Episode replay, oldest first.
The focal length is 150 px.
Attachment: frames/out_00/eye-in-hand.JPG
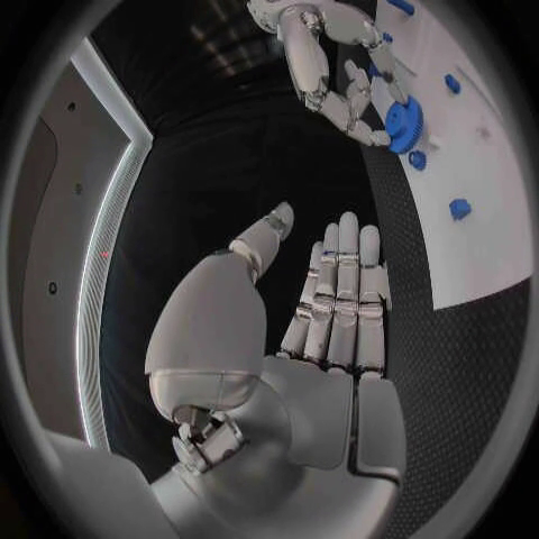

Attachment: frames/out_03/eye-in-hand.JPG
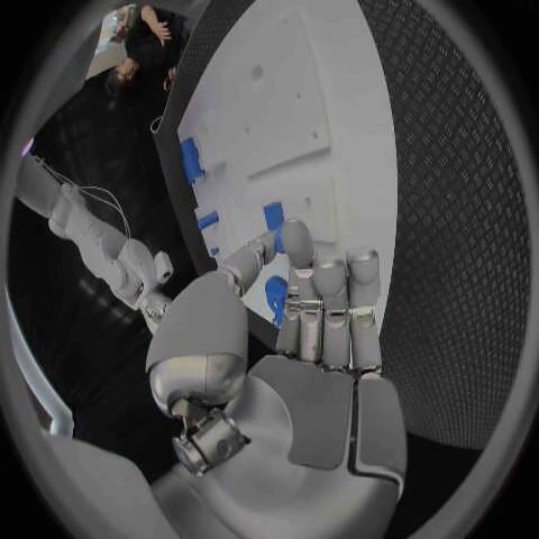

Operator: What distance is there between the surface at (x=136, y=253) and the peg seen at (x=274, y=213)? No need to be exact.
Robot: ~11 in
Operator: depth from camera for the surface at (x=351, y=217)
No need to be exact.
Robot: ~5 in
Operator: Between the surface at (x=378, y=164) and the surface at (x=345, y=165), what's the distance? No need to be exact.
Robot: ~1 in
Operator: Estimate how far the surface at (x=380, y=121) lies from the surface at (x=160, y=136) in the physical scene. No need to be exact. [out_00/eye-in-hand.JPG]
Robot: ~70 in
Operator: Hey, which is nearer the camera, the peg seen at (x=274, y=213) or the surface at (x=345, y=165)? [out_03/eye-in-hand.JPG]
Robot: the surface at (x=345, y=165)
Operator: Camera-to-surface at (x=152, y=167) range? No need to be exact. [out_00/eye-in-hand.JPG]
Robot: ~37 in
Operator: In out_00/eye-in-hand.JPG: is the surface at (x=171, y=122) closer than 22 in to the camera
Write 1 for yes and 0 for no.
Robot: 0
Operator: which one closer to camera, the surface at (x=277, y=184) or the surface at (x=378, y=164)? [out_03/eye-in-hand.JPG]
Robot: the surface at (x=378, y=164)
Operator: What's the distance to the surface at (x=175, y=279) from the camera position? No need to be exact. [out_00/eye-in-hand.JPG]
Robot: ~25 in
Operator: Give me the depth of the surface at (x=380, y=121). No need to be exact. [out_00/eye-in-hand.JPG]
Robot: ~9 in
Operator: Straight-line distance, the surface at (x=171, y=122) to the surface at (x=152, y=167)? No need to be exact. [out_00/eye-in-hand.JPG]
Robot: ~17 in
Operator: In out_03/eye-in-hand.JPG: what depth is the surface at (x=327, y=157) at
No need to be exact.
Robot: ~4 in
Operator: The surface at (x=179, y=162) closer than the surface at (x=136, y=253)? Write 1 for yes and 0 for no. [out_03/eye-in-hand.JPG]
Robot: 0
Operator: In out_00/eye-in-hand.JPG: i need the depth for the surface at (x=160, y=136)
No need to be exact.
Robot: ~41 in
